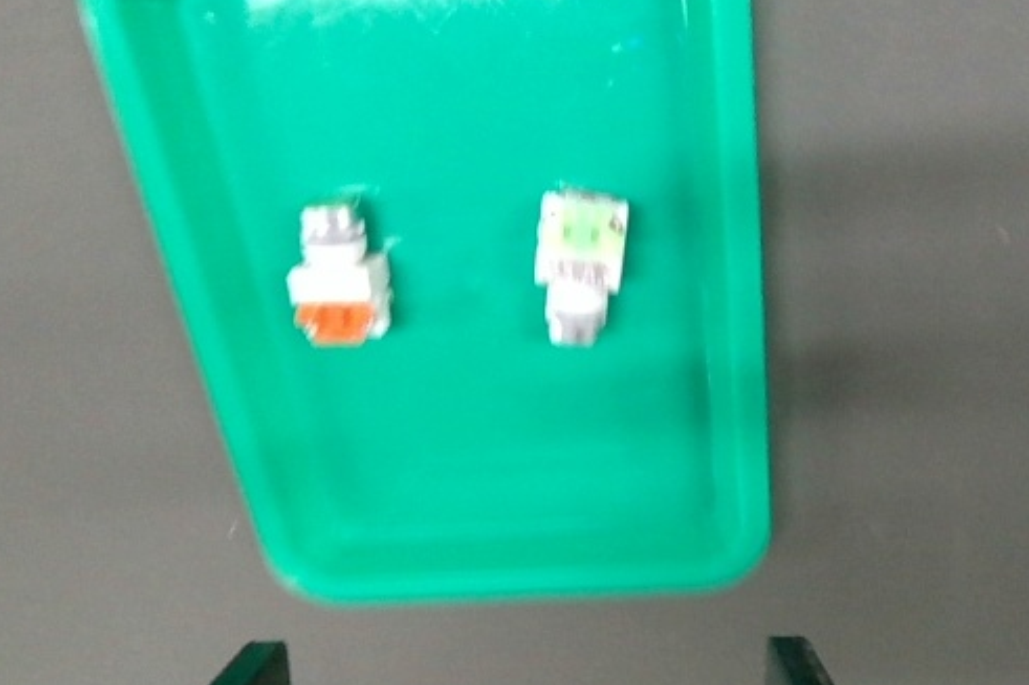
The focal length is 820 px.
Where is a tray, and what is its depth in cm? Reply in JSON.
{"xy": [495, 482], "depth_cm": 43.3}
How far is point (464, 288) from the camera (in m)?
0.391
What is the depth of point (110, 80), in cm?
33.9
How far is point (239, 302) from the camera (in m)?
0.392
